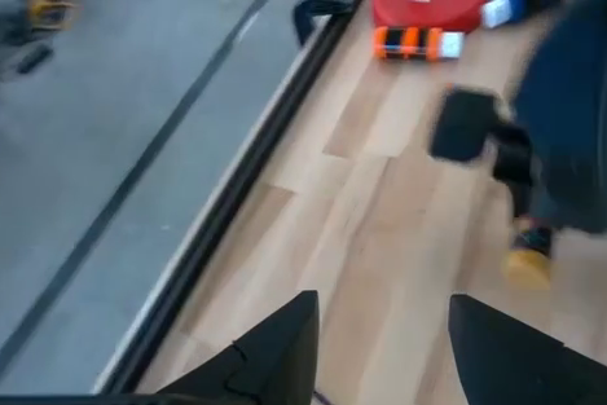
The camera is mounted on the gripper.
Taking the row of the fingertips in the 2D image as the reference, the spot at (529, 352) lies below it.
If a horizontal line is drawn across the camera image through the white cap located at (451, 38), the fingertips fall below it.
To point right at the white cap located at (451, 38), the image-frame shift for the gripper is up.
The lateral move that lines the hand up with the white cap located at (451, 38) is 10.4 cm to the right.
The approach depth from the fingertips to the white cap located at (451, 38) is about 41.3 cm.
